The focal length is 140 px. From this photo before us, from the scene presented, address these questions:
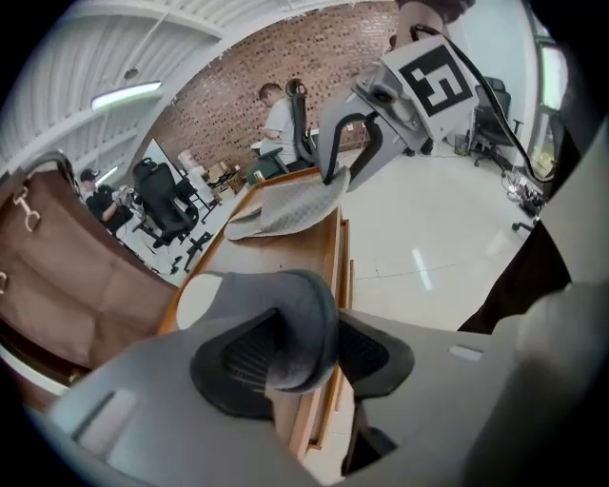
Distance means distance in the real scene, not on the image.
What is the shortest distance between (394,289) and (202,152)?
12.712 feet

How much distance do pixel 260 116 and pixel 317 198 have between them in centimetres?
286.8

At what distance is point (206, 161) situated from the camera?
2.545 metres

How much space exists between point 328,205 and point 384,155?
0.092m

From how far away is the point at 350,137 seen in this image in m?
2.141

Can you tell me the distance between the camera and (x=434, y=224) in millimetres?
853

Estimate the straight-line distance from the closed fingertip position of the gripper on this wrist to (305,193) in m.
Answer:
0.155

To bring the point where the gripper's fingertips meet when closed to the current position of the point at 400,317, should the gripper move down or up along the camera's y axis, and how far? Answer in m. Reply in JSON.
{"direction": "down", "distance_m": 0.322}

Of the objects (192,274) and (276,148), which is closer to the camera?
(192,274)

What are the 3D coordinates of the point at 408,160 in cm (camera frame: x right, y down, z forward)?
(138.6, -110.3, 153.4)

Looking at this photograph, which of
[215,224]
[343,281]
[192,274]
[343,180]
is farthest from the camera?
[215,224]

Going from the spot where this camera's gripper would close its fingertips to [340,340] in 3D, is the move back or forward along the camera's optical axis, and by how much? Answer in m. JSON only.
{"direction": "back", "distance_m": 0.029}

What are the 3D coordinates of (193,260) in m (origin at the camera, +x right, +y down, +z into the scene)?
(-1.419, 0.230, 1.550)

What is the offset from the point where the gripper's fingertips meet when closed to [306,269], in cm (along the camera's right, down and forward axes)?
(-0.6, -1.6, 8.0)

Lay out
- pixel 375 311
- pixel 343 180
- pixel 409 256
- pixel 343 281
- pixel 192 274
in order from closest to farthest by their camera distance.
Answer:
pixel 343 180 < pixel 192 274 < pixel 343 281 < pixel 375 311 < pixel 409 256

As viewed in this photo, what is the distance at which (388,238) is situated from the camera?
914 mm

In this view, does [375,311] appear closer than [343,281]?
No

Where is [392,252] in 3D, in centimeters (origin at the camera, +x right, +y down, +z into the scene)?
(55.6, 6.7, 83.8)

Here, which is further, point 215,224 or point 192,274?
point 215,224

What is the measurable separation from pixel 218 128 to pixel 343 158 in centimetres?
242.1

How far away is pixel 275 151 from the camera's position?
3.720ft

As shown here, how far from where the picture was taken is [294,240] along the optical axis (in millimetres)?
234

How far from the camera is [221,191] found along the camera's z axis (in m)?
2.505

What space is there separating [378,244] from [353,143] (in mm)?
2236

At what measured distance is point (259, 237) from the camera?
10.58 inches

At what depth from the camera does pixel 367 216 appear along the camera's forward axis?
3.626ft

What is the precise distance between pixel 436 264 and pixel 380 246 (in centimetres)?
37.1
